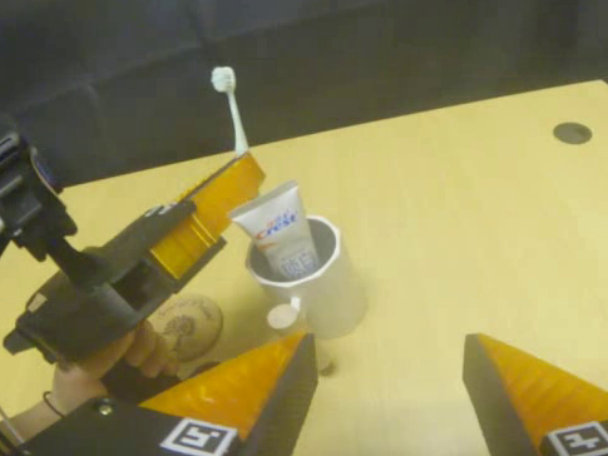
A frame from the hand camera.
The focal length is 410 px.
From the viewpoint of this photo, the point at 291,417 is 5in away.
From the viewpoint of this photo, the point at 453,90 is 24in away.
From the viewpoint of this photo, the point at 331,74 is 24in away.
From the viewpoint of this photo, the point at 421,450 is 9in away.
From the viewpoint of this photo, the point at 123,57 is 25in away.
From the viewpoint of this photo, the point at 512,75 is 22in away.
